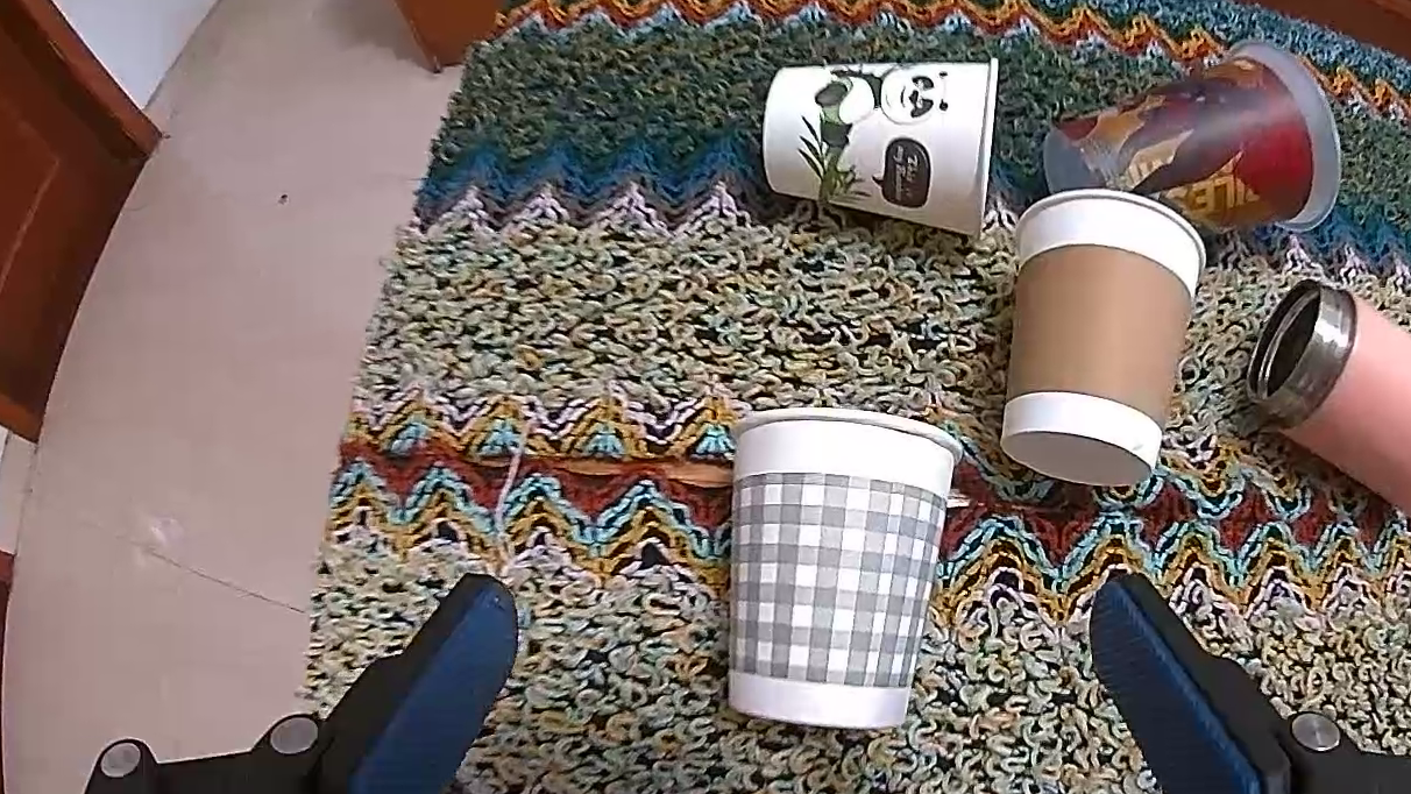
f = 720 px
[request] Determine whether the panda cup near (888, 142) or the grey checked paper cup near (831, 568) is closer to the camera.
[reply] the grey checked paper cup
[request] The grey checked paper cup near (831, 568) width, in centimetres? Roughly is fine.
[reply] 6 centimetres
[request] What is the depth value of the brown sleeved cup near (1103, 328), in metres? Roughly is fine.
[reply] 0.21 metres
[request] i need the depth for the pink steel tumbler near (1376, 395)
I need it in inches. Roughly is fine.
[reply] 8 inches
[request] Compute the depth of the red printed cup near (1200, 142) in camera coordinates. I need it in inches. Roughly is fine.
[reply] 9 inches
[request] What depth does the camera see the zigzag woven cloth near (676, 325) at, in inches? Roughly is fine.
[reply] 11 inches
